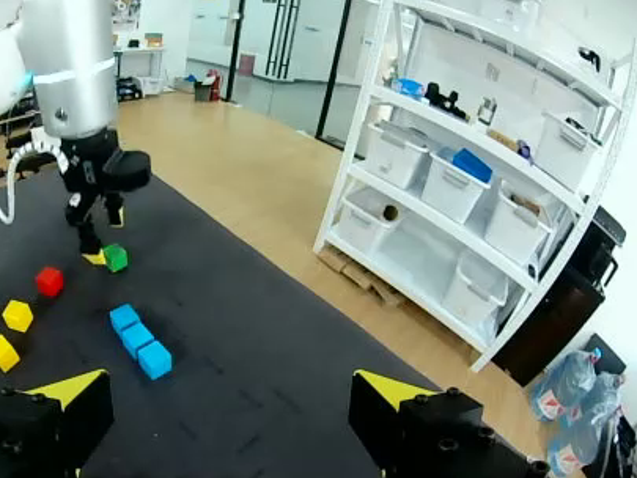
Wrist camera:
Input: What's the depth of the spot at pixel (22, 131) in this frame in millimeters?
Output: 2033 mm.
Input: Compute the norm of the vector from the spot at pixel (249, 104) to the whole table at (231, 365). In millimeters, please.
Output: 4123 mm.
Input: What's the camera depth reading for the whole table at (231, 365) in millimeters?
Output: 390 mm.
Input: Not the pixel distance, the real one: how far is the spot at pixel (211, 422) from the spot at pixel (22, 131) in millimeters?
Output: 3295 mm.
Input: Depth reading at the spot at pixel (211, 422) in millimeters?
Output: 318 mm.
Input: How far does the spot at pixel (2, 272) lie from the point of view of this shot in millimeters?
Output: 349 mm.
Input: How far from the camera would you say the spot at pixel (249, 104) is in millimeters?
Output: 3977 mm.
